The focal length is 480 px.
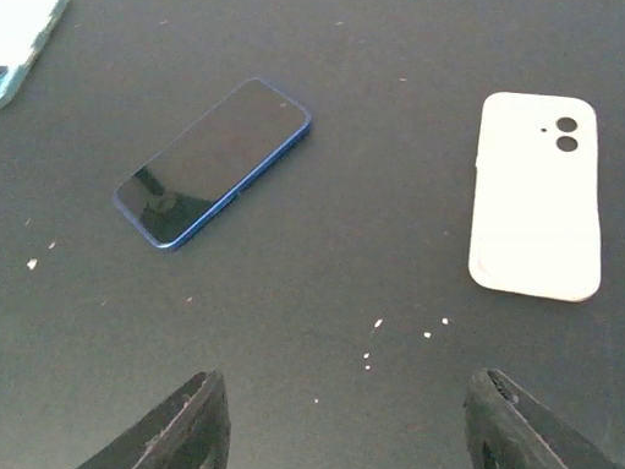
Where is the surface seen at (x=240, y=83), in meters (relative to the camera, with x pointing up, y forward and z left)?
(0.123, 0.394, 0.059)

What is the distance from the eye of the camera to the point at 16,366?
12.26 inches

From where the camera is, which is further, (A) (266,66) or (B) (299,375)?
(A) (266,66)

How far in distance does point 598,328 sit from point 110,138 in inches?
14.63

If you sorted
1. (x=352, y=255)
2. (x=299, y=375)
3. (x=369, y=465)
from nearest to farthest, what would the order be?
(x=369, y=465)
(x=299, y=375)
(x=352, y=255)

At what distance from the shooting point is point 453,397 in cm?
26.8

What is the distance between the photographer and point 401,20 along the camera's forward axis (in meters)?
0.402

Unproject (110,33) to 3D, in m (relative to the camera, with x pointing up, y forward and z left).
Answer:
(0.184, 0.442, 0.185)

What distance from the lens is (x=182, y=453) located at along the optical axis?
0.235 feet

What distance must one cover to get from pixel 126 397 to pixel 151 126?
0.206 metres

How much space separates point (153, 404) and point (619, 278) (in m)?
0.292

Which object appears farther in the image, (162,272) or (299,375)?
(162,272)

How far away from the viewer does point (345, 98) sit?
1.223 ft

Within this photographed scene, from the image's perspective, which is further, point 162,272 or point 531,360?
point 162,272

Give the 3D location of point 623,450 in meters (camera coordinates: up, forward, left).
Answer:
(-0.114, 0.245, -0.164)

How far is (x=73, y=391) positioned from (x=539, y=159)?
33.7 centimetres

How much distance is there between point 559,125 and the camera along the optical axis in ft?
1.084

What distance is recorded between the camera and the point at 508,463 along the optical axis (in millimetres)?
73

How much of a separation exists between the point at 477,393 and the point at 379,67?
1.106 feet

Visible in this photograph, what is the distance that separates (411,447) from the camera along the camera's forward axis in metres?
0.260

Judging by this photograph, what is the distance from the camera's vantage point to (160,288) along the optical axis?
0.322m

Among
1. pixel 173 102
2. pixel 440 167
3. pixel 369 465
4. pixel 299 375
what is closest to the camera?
pixel 369 465

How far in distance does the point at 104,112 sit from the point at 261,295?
216 millimetres
